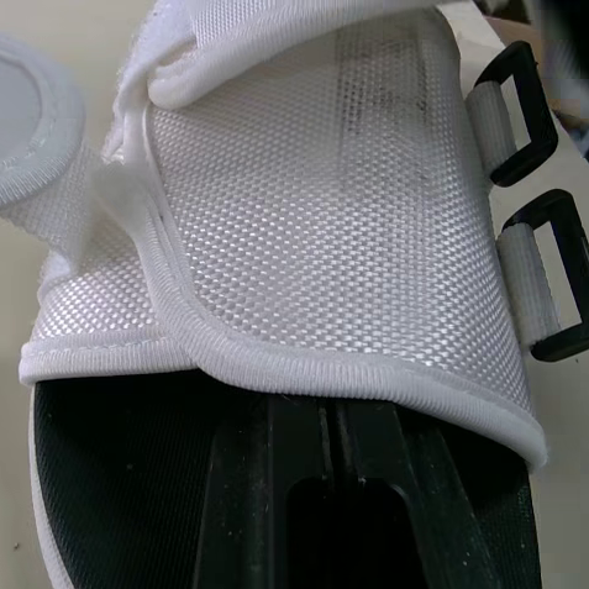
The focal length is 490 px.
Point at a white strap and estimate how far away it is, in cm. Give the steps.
Location: (534, 314)
Endpoints: (511, 227), (541, 339)
Apparent size = √((541 − 511)² + (339 − 227)²) = 116 px
Real size ≈ 2.6 cm
Depth = focal length × real size / apparent size = 490 × 2.6 / 116 = 11.0 cm
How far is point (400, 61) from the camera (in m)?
0.099
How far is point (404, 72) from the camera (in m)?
0.099
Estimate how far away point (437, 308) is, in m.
0.078
